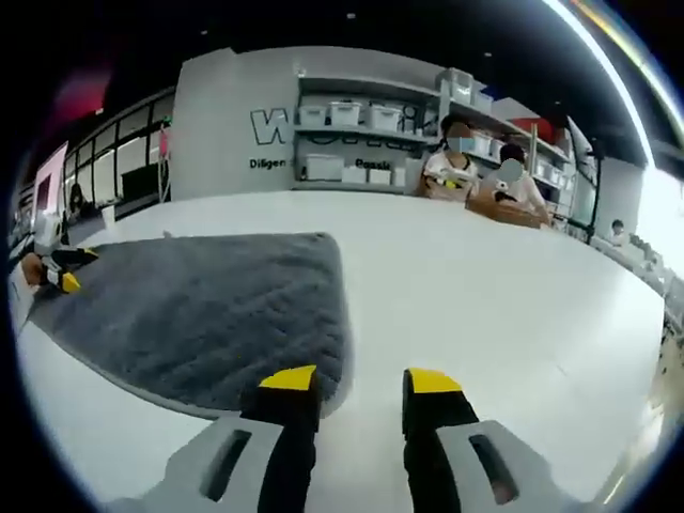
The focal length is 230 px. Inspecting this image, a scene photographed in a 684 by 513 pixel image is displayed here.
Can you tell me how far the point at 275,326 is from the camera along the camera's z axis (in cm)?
16.9

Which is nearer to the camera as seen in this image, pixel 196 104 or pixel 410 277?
pixel 410 277

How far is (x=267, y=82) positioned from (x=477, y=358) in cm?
313.5

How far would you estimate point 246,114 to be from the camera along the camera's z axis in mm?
2060

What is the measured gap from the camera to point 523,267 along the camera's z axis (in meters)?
0.33

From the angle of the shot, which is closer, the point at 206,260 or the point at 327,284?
the point at 327,284

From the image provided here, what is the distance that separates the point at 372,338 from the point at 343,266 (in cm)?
13.1

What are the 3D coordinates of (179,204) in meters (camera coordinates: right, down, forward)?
(-0.801, -0.285, 0.776)

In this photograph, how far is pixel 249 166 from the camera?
2.37 meters

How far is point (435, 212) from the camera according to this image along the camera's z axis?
2.433 feet

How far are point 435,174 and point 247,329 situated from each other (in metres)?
1.26

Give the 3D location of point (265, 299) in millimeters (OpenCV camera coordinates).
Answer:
(-84, 31, 201)

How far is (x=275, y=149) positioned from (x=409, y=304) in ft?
9.06

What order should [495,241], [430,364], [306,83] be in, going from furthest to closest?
[306,83] > [495,241] > [430,364]

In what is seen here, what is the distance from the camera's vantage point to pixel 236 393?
0.11 metres

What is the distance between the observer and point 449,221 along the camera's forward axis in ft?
2.02

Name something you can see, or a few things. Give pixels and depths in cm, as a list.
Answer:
- table [513,289]: 25.8 cm

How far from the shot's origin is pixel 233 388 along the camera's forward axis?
0.11 m
